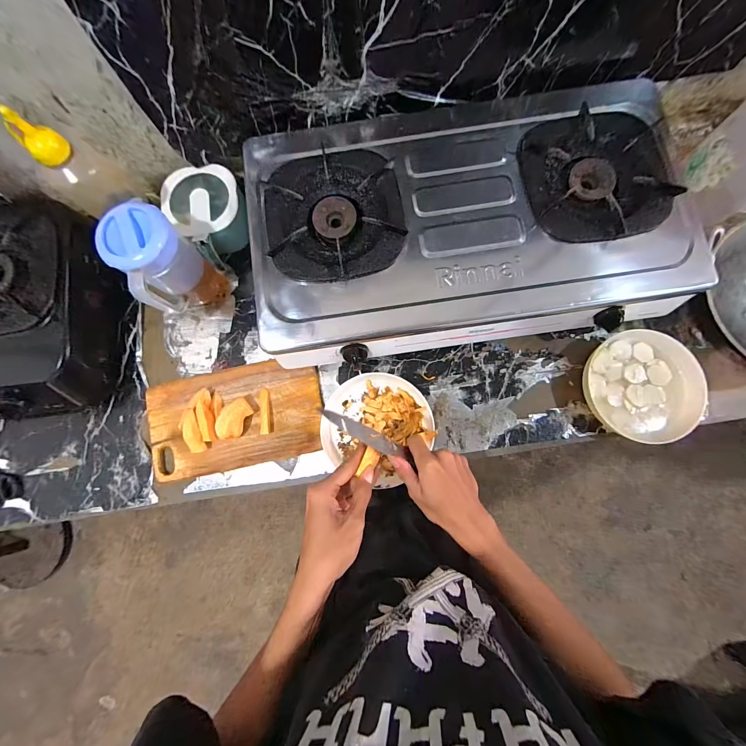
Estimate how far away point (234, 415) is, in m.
0.531
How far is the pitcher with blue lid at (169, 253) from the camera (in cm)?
53.1
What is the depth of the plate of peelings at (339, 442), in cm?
55.3
